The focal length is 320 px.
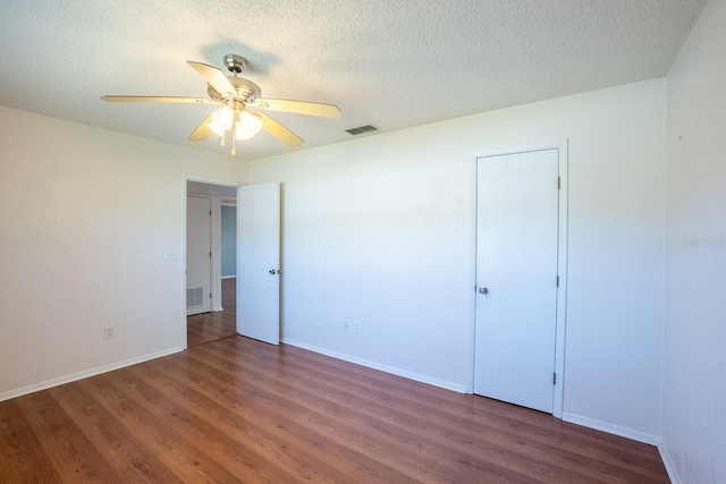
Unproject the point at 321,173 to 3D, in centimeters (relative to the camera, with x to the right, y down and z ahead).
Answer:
(-50, -82, 378)

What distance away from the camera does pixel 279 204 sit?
4.05 m

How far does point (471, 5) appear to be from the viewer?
4.77ft

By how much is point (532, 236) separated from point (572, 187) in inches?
17.8

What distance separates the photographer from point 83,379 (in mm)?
3051

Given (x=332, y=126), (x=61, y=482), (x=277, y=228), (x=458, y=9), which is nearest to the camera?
(x=458, y=9)

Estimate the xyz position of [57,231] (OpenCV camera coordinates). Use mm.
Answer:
(-2845, -95, 2934)

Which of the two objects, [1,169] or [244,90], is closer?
[244,90]

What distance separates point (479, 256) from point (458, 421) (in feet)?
4.33

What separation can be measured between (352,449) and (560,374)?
65.3 inches

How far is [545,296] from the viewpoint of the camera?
8.16 ft

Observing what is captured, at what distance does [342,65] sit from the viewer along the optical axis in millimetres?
1977

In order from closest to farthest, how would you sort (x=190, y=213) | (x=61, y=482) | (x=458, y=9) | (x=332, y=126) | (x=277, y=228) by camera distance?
(x=458, y=9)
(x=61, y=482)
(x=332, y=126)
(x=277, y=228)
(x=190, y=213)

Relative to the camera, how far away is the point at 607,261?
7.39 feet

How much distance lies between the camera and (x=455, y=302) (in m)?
2.88

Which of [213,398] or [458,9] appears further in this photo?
[213,398]

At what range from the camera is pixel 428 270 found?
9.90ft

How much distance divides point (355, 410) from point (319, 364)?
1.01m

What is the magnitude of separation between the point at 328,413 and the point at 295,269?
192 centimetres

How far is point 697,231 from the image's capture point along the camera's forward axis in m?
1.57

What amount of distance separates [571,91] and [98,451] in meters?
4.05

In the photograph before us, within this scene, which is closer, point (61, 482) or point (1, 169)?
point (61, 482)

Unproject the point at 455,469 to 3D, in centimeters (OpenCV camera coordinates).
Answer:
(56, 137, 189)
